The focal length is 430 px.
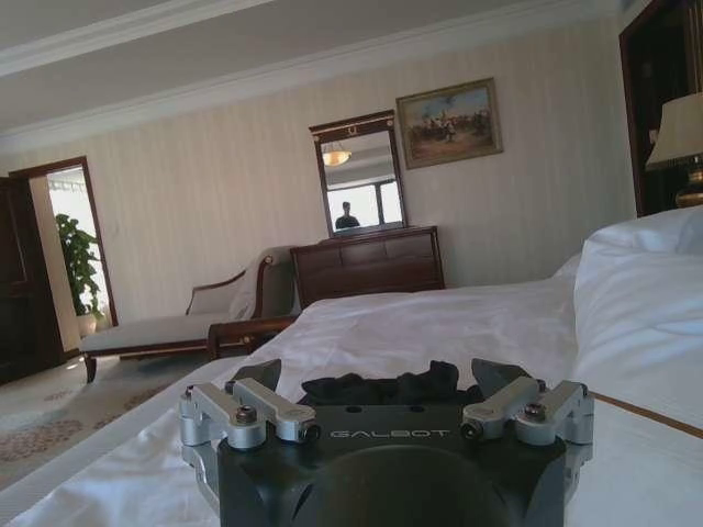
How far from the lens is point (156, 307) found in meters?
4.280

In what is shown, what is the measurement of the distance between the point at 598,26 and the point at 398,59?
1544 millimetres

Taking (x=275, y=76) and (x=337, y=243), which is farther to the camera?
(x=275, y=76)

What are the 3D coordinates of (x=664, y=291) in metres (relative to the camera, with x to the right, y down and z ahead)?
(0.264, 0.018, 0.364)

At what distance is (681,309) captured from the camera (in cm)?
33.0

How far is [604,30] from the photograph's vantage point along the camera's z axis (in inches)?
129.88

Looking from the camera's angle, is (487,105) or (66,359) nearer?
(487,105)

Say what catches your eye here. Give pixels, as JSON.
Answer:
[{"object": "shirt", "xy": [385, 387]}]

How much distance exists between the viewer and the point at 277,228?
13.031 feet

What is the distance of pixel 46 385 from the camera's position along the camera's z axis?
12.302ft

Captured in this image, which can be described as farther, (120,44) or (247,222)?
(247,222)

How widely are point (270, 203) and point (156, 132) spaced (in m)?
1.323

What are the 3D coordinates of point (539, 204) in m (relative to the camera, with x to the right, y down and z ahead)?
(1.527, -0.534, 3.522)

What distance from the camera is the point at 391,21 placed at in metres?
3.325

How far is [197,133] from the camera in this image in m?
4.013

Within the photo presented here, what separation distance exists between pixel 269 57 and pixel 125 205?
201.1cm

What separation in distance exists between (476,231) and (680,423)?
3532 millimetres

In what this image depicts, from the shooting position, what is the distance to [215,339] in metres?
2.002
